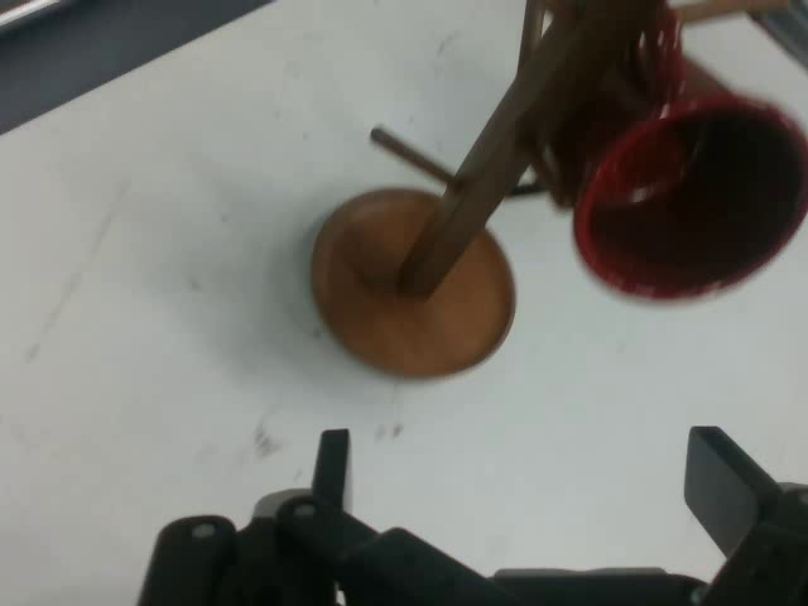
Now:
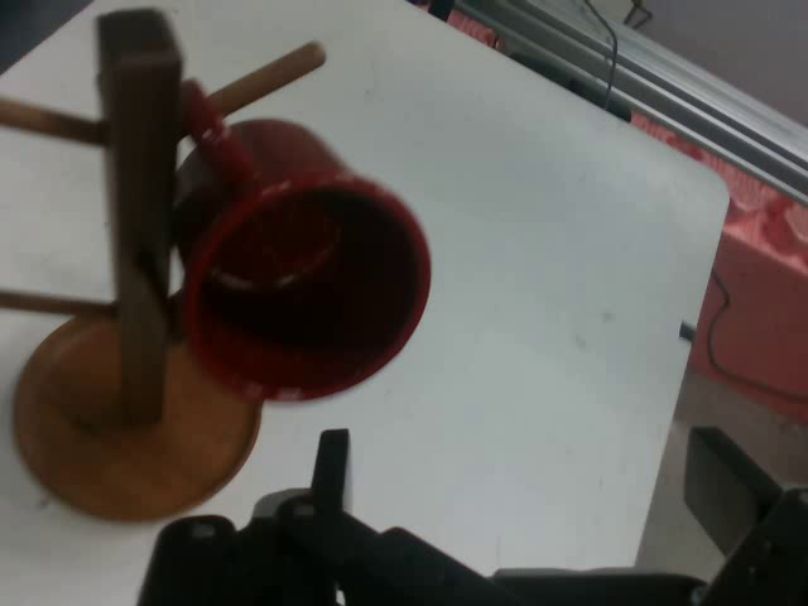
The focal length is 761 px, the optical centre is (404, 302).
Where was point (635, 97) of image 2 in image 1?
out of view
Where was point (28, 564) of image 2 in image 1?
[296, 379]
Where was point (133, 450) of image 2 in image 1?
[399, 315]
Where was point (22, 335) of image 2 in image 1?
[329, 189]
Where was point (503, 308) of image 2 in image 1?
[750, 303]
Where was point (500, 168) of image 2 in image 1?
hidden
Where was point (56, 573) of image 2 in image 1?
[316, 394]
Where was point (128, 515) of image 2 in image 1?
[384, 367]
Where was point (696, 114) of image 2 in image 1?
out of view
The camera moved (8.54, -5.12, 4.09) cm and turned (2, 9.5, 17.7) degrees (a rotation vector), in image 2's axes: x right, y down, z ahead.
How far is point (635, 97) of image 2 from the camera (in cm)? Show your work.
Same point in image 1: out of view, so can't triangulate
Depth by eye ≈ 96.7 cm
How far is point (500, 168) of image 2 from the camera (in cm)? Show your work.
Same point in image 1: hidden, so can't triangulate
Depth by eye ≈ 70.2 cm
